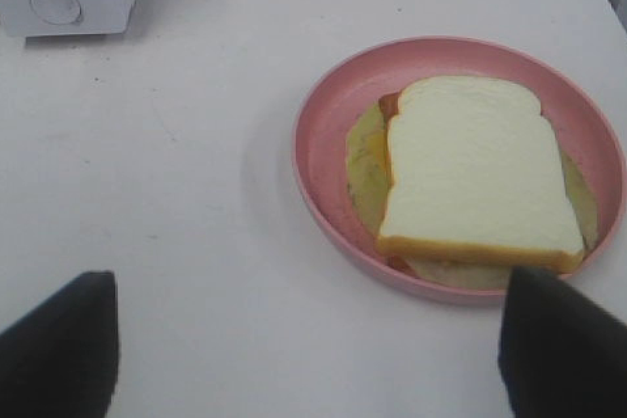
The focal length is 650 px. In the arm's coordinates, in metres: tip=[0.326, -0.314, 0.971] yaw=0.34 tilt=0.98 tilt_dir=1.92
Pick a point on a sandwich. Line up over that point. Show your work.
Sandwich: at (477, 173)
Where the gripper would land: below the image
Gap right in the image ≈ 0.100 m
Gap up in the image ≈ 0.162 m
Image right, in the arm's axes = (cos(yaw), sin(yaw)) = (cos(0.34), sin(0.34)) = (0.943, 0.333)
Image up, in the arm's axes = (-sin(yaw), cos(yaw)) = (-0.333, 0.943)
Move = gap right · image right + gap up · image up = 0.100 · (0.943, 0.333) + 0.162 · (-0.333, 0.943) = (0.040, 0.186) m
Goal = tip + move = (0.326, -0.314) + (0.040, 0.186) = (0.366, -0.128) m
Distance to move = √(0.040² + 0.186²) = 0.190 m
Already lined up (within 0.02 m)? 0.190 ≥ 0.02, so no
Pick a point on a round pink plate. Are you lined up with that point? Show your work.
Round pink plate: at (330, 108)
Where the gripper would land: below the image
Gap right in the image ≈ 0.020 m
Gap up in the image ≈ 0.248 m
Image right, in the arm's axes = (cos(yaw), sin(yaw)) = (cos(0.34), sin(0.34)) = (0.943, 0.333)
Image up, in the arm's axes = (-sin(yaw), cos(yaw)) = (-0.333, 0.943)
Move = gap right · image right + gap up · image up = 0.020 · (0.943, 0.333) + 0.248 · (-0.333, 0.943) = (-0.064, 0.241) m
Goal = tip + move = (0.326, -0.314) + (-0.064, 0.241) = (0.262, -0.073) m
Distance to move = √((-0.064)² + 0.241²) = 0.249 m
Lined up (within 0.02 m)? 0.249 ≥ 0.02, so no
